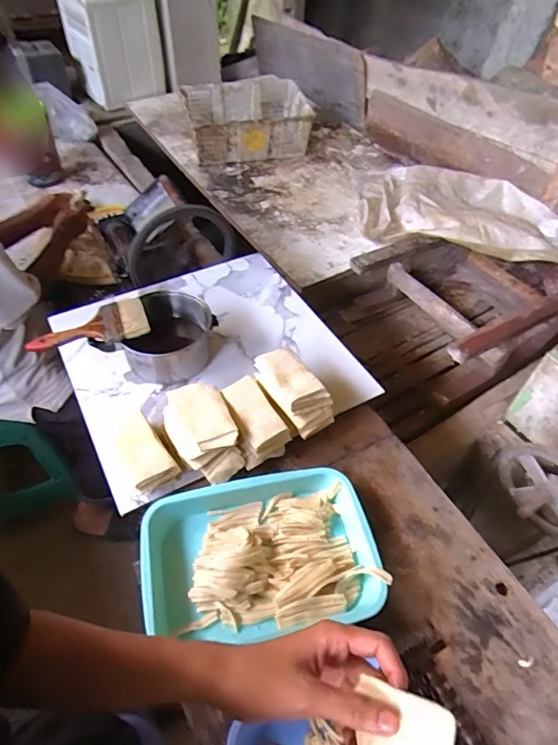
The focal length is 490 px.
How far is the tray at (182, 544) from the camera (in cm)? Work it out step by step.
Endpoints: (140, 584), (375, 539)
Actual size ≈ 33.3 cm
Apparent size = √((375 − 140)² + (584 − 539)²) = 239 px
Distance = focal length × actual size / apparent size = 490 × 33.3 / 239 = 68.3 cm
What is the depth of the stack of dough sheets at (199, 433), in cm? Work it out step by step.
Endpoints: (181, 387), (226, 481)
Actual size ≈ 16.3 cm
Apparent size = √((226 − 181)² + (481 − 387)²) = 104 px
Distance = focal length × actual size / apparent size = 490 × 16.3 / 104 = 76.8 cm
